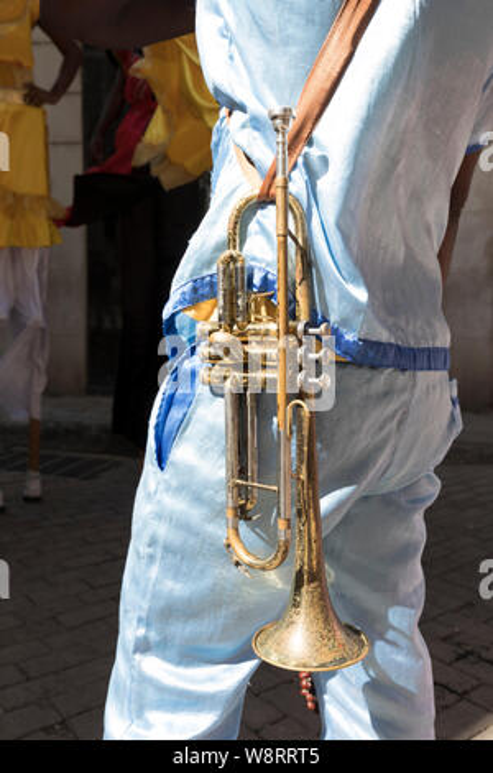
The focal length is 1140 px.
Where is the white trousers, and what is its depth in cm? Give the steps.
Location: (227, 606)
Edges: (115, 737), (454, 385)
Apparent size = √((454 − 115)² + (737 − 385)²) = 489 px
Physical size ≈ 52.8 cm
Depth = focal length × physical size ÷ apparent size = 1140 × 52.8 ÷ 489 = 123.1 cm
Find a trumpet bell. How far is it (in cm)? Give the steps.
Location: (311, 635)
Edges: (257, 632), (367, 640)
Apparent size = √((367 − 257)² + (640 − 632)²) = 110 px
Physical size ≈ 11.1 cm
Depth = focal length × physical size ÷ apparent size = 1140 × 11.1 ÷ 110 = 115.0 cm
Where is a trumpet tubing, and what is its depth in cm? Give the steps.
Location: (244, 380)
Edges: (273, 114), (303, 666)
Apparent size = √((303 − 273)² + (666 − 114)²) = 553 px
Physical size ≈ 55.9 cm
Depth = focal length × physical size ÷ apparent size = 1140 × 55.9 ÷ 553 = 115.2 cm
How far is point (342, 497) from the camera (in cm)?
120.0
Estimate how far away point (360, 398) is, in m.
1.194
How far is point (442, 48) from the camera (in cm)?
116.3
